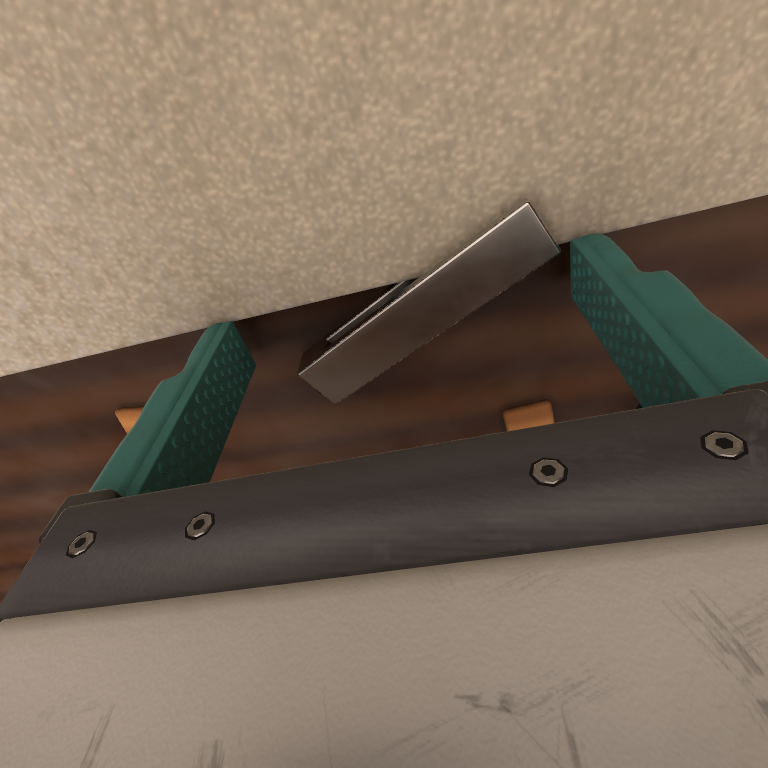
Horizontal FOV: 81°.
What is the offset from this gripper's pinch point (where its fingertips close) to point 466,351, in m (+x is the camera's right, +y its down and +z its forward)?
(0.027, 0.013, 0.023)

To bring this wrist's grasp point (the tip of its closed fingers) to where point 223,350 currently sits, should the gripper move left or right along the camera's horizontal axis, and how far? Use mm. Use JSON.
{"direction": "left", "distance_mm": 56}

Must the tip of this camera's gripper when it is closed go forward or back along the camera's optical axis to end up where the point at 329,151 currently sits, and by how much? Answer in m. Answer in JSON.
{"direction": "back", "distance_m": 0.029}

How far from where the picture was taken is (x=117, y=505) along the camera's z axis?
2.97 inches

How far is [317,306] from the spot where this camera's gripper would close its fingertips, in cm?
3.1

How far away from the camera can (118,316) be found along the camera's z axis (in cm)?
15.4

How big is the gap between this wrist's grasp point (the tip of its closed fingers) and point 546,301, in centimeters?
5.4

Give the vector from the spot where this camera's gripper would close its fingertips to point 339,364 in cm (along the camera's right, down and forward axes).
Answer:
(-2.0, 1.8, 1.0)

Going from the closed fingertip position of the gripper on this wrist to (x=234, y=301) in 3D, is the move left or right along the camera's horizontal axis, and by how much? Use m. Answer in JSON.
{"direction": "left", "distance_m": 0.054}

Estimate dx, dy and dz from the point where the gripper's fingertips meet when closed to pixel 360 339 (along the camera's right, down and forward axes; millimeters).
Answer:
(-12, 10, 3)

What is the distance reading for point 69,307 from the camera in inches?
6.00

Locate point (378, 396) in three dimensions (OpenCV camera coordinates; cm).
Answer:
(-0.2, 0.5, 18.8)

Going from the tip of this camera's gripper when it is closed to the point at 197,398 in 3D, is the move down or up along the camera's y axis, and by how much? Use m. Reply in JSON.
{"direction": "down", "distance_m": 0.029}

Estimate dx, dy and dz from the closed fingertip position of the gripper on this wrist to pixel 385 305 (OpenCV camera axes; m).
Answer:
(-0.004, 0.000, -0.004)

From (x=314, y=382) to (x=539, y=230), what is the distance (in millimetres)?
90

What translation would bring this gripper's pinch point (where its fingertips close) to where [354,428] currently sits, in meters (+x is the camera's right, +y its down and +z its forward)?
(-0.017, 0.045, 0.049)

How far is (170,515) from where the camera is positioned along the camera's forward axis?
0.070 m

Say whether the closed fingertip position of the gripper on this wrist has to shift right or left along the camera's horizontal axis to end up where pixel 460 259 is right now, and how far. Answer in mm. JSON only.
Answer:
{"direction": "right", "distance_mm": 18}

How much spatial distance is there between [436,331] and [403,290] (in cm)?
1.8

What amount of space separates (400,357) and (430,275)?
3.2cm
